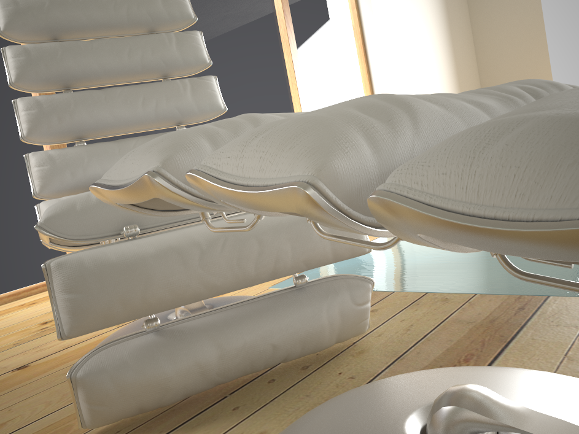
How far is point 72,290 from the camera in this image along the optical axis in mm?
806

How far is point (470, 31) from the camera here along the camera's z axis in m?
5.99

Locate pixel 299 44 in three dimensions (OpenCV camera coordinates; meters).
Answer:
(0.08, -1.26, 3.93)

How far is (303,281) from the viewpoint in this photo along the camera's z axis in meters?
1.02

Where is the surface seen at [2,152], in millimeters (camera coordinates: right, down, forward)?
(-1241, -278, 2320)

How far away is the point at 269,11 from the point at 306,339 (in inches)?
125

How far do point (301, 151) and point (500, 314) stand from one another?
3.00ft

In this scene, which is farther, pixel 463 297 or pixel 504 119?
pixel 463 297

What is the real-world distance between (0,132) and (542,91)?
7.65 feet

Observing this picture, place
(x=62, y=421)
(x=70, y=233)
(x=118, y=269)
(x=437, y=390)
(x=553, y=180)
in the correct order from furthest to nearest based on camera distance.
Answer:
(x=62, y=421) > (x=70, y=233) > (x=118, y=269) > (x=437, y=390) > (x=553, y=180)

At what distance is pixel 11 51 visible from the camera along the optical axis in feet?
4.66

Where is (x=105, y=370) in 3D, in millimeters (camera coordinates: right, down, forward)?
(-286, 239, 851)

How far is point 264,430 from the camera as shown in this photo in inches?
32.0

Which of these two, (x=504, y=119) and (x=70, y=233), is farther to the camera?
(x=70, y=233)

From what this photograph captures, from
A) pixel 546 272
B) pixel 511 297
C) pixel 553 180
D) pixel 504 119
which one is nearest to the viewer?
pixel 553 180

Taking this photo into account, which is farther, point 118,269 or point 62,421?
point 62,421

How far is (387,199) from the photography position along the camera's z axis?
26 centimetres

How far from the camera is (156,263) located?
0.84 metres

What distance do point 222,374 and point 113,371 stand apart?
18 centimetres

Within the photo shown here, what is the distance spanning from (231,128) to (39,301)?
198 centimetres

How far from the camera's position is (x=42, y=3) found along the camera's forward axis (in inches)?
58.2

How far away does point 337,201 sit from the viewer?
1.02ft

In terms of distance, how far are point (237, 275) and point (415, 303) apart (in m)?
0.54
